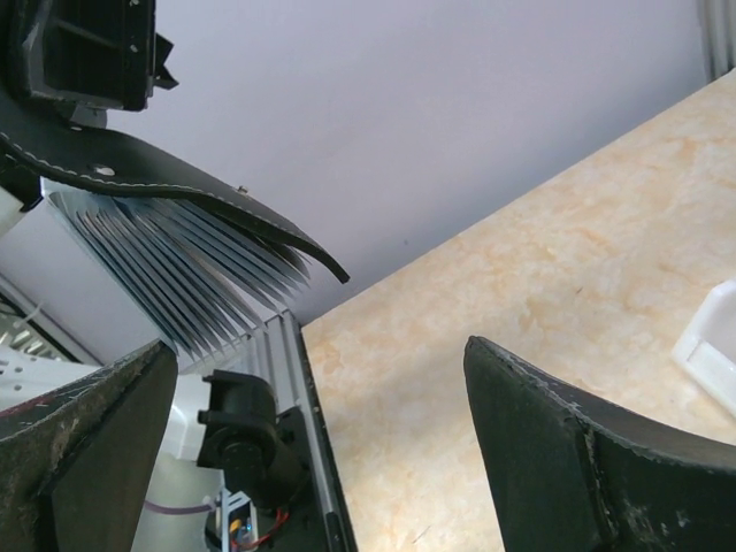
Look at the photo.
How far does the spot at pixel (9, 383) lie from the point of view of this shot?
1: 37 centimeters
2: 20 centimeters
3: 6 centimeters
4: 11 centimeters
=> 1
How far does the spot at pixel (201, 381) lie from the point of view of this shot?
1: 28 centimeters
2: 73 centimeters
3: 17 centimeters
4: 45 centimeters
=> 4
How far does the spot at pixel (177, 234) lie from the point of view of this shot?
1: 20 centimeters
2: 13 centimeters
=> 2
How far does the spot at pixel (311, 460) lie from the point of view of this shot?
1: 80 centimeters
2: 53 centimeters
3: 119 centimeters
4: 36 centimeters
=> 2
How far does the spot at pixel (58, 280) lie from the point of view of this shot?
1: 98 centimeters
2: 66 centimeters
=> 2
How far does the spot at pixel (260, 46) lie from the point of view of this shot?
1: 60 centimeters
2: 95 centimeters
=> 1
